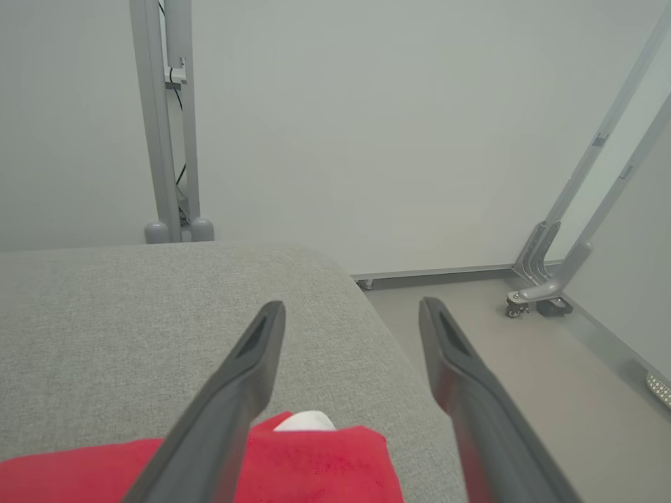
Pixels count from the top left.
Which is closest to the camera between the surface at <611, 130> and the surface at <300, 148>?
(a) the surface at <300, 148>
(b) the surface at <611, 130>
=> (a) the surface at <300, 148>
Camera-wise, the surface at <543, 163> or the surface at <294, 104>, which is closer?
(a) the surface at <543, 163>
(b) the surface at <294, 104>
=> (b) the surface at <294, 104>
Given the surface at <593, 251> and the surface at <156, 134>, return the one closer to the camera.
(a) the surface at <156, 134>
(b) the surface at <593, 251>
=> (a) the surface at <156, 134>
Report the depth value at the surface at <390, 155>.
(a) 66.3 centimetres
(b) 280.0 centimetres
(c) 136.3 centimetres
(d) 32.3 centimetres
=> (a) 66.3 centimetres
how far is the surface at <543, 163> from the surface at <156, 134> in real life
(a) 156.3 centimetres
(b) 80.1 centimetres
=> (b) 80.1 centimetres
